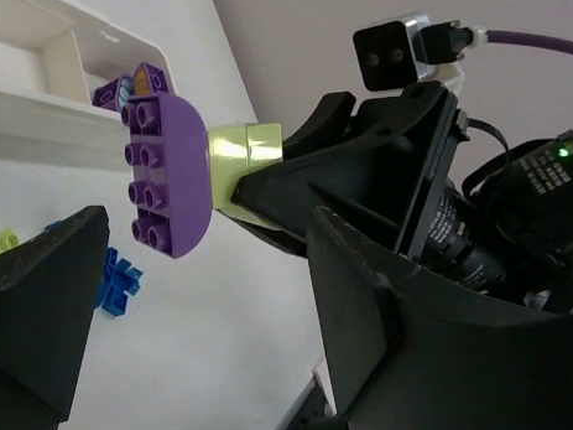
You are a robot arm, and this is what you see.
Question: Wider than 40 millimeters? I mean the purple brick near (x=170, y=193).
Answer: No

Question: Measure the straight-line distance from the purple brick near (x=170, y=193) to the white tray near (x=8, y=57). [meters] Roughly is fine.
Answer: About 0.26 meters

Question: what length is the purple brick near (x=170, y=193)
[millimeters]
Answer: About 62 millimeters

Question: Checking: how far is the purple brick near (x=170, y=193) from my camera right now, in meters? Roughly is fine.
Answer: About 0.18 meters

